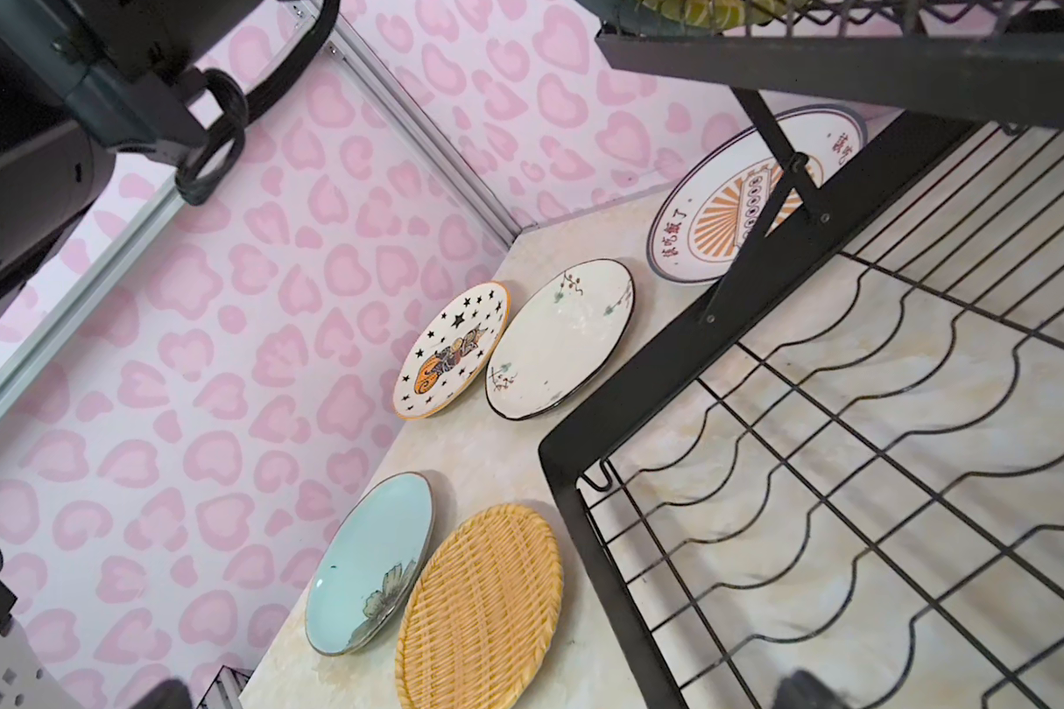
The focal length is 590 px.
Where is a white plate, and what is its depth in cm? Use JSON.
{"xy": [573, 319], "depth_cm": 65.6}
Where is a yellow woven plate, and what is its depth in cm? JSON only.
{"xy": [479, 621], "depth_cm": 48.1}
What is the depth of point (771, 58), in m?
0.183
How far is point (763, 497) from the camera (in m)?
0.353
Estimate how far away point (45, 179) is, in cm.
15.8
